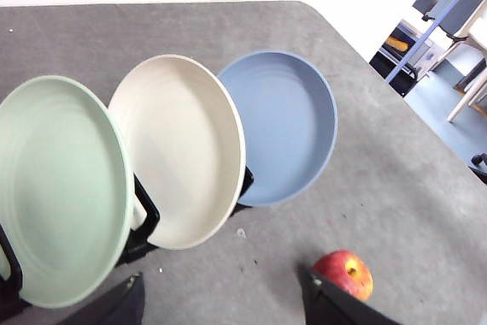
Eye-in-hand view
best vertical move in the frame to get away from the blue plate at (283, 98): down
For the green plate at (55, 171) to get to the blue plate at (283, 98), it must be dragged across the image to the right.
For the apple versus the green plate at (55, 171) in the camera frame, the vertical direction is down.
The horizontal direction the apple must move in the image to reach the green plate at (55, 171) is left.
